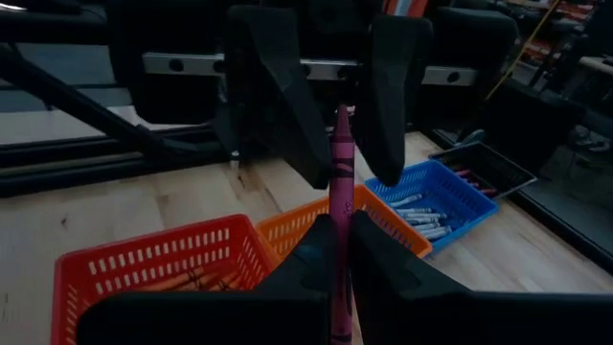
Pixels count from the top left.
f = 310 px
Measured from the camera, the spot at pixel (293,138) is 10.7 centimeters away.
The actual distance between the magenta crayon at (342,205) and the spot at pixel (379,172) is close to 1.9 centimeters.
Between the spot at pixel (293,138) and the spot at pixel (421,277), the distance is 6.2 centimeters.
